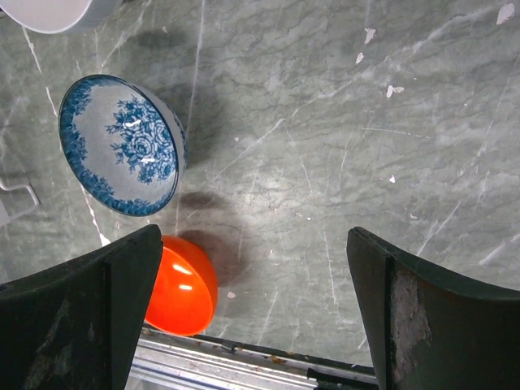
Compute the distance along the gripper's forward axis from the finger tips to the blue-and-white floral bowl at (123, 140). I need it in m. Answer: 0.152 meters forward.
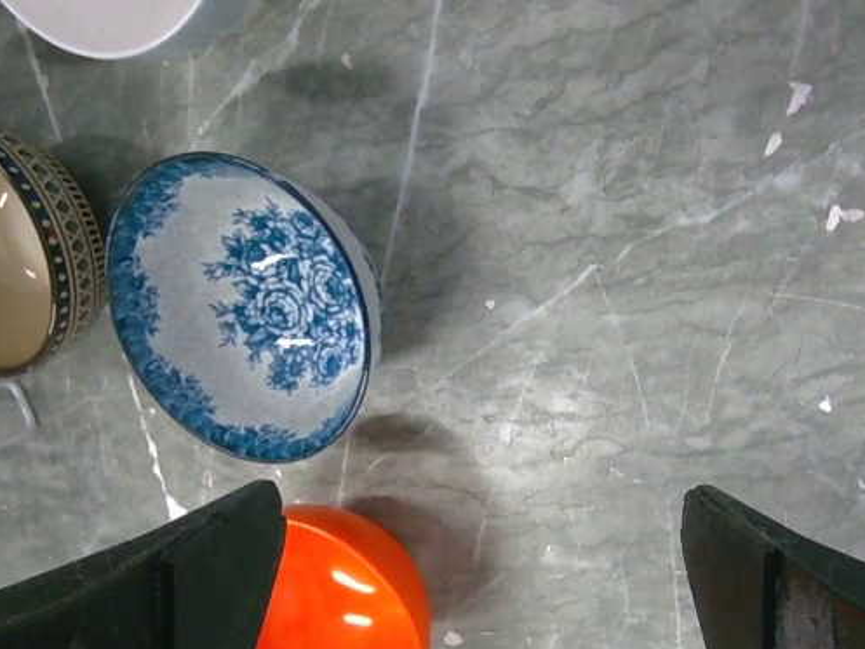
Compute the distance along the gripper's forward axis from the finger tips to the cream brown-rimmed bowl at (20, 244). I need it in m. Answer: 0.196 meters forward.
